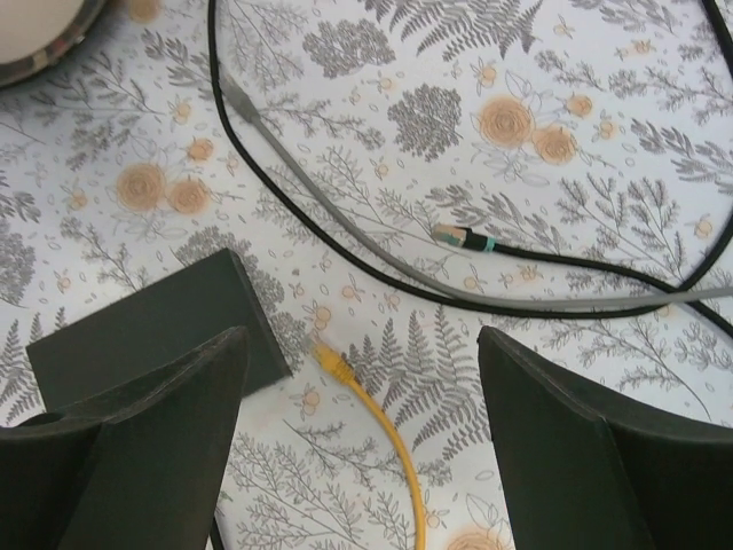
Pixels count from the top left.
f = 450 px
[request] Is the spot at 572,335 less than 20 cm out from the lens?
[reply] no
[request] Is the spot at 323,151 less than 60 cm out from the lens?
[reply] yes
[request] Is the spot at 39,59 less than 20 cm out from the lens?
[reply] no
